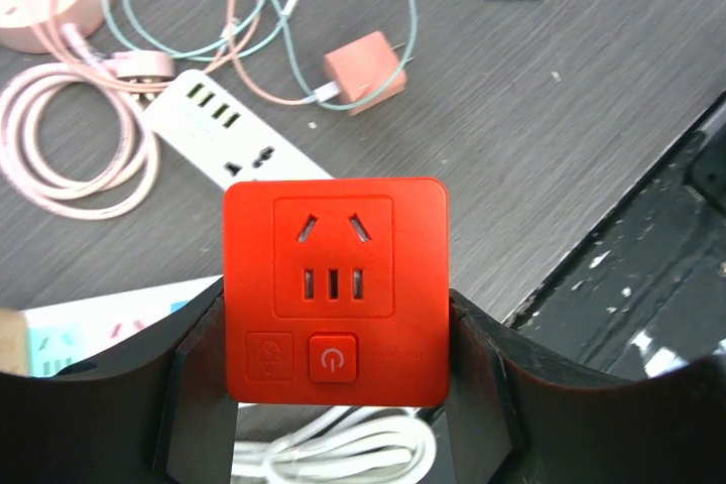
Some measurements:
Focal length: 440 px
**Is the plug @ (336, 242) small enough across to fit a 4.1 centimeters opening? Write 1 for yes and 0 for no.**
0

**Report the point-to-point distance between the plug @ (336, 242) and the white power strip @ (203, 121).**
Somewhere around 20.3 centimeters.

